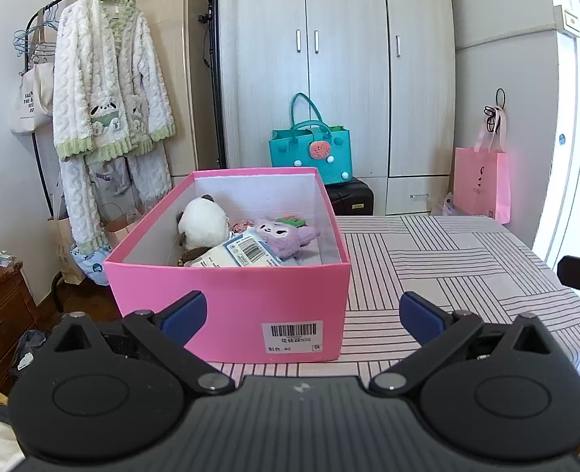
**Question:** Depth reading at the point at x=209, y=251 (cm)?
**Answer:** Somewhere near 34.8 cm.

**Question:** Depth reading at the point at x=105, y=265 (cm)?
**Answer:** Somewhere near 21.6 cm.

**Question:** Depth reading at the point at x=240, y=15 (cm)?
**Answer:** Somewhere near 95.6 cm.

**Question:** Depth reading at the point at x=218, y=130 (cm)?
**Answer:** Somewhere near 125.4 cm.

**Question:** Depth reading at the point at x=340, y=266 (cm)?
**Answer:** Somewhere near 21.4 cm.

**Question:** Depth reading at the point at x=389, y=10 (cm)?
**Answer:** Somewhere near 96.6 cm.

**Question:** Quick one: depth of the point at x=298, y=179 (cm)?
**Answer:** It's roughly 47.2 cm from the lens.

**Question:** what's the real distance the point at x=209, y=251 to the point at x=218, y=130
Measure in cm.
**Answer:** ~105.0 cm

